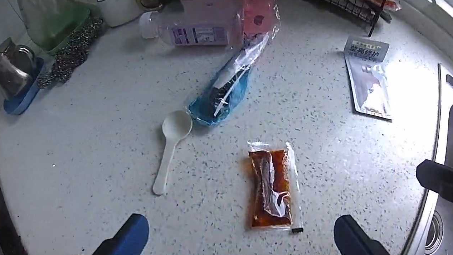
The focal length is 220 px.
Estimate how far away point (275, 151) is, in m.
0.202
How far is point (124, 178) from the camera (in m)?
0.199
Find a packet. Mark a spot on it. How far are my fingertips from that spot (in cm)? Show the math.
Where the fingertips would meet: at (239, 207), depth ≈ 13.1 cm
Packet: at (276, 192), depth ≈ 18.9 cm
Forward = object depth − fingertip depth = 18.9 − 13.1 = 5.8 cm
Right of the fingertips ≈ 3.3 cm
Down from the fingertips ≈ 0.2 cm
Straight-line distance = √(forward² + right² + down²) = √(5.8² + 3.3² + 0.2²) = 6.7 cm
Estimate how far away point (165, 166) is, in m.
0.197
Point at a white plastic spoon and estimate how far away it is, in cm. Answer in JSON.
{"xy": [177, 126], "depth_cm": 20.5}
